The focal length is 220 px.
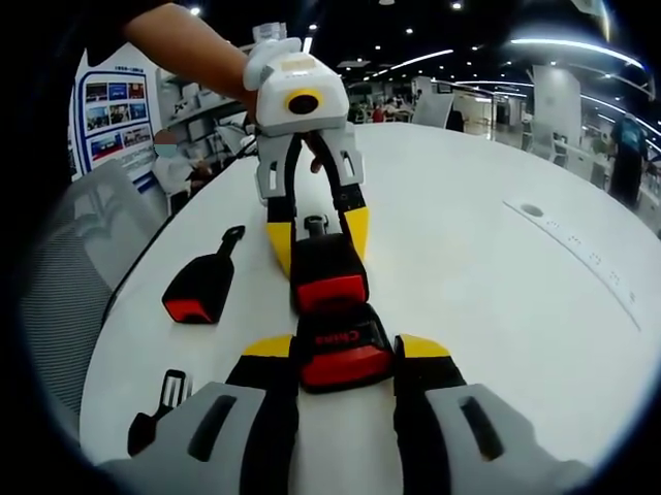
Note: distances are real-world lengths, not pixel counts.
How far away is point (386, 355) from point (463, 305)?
3.40 inches

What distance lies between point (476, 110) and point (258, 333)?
6.330 metres

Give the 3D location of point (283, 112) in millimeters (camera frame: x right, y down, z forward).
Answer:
(-39, -98, 139)

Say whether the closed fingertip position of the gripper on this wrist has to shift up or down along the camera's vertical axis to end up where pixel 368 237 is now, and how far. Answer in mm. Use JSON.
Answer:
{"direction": "up", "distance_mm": 69}

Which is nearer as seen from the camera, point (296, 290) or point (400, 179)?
point (296, 290)

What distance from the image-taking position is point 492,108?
144.43 inches

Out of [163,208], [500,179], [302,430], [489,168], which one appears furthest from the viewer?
[163,208]

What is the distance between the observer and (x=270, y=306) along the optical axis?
0.555ft

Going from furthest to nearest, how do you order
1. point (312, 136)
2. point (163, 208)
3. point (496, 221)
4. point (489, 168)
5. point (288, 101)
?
point (163, 208), point (489, 168), point (496, 221), point (312, 136), point (288, 101)

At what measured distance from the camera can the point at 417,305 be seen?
153mm

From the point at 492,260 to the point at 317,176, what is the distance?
36.3cm

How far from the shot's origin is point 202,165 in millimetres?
1954

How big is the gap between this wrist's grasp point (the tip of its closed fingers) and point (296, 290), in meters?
0.047

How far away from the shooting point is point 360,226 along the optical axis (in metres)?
0.187

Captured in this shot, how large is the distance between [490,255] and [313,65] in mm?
236

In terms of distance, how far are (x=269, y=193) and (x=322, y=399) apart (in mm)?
159

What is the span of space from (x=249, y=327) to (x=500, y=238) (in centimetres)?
27.5

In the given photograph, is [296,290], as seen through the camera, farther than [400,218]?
No

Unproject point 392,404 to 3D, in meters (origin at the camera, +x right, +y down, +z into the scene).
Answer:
(0.031, 0.090, 0.095)

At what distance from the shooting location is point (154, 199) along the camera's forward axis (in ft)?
4.546

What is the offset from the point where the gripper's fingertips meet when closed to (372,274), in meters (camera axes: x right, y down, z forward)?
(0.027, -0.035, 0.063)

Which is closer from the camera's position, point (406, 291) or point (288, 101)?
point (288, 101)

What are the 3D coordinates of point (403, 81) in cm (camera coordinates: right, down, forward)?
(184.7, -449.8, 464.3)

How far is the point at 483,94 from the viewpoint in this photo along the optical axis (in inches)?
143.34

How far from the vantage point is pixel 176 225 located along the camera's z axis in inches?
13.90

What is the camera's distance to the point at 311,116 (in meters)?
0.145

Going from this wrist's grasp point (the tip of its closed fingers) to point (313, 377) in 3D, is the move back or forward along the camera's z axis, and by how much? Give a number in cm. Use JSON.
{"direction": "back", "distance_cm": 3.1}
